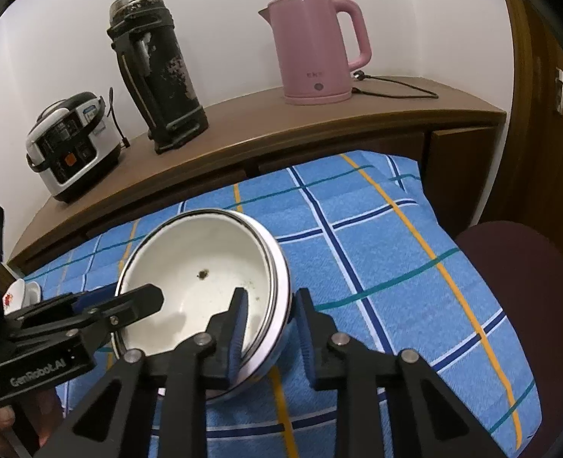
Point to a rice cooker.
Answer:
[71, 148]

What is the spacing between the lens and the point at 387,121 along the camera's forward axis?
32.8 centimetres

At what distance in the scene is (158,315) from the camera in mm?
138

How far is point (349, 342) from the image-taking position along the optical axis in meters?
0.075

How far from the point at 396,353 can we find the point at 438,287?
0.223 feet

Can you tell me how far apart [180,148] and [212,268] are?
288 millimetres

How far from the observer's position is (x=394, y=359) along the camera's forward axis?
2.60 inches

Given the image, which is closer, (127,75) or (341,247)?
(341,247)

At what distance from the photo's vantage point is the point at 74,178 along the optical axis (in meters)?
0.312

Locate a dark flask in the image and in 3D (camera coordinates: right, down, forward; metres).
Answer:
[159,76], at (-0.194, -0.252, 0.278)

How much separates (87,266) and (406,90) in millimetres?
734

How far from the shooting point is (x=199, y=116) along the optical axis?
0.373m

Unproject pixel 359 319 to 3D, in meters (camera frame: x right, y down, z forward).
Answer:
(0.058, 0.066, 0.155)

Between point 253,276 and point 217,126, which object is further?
point 217,126

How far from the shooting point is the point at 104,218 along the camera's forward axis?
0.320m

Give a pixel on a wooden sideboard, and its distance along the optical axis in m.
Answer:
(314, 121), 0.321 m

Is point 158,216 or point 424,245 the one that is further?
point 158,216

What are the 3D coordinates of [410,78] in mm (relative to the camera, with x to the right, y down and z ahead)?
(449, -517, 583)

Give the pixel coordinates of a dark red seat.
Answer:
[523,273]

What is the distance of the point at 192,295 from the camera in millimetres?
147

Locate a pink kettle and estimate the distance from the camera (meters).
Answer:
(314, 49), 0.323 meters

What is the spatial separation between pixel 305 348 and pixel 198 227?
0.333ft
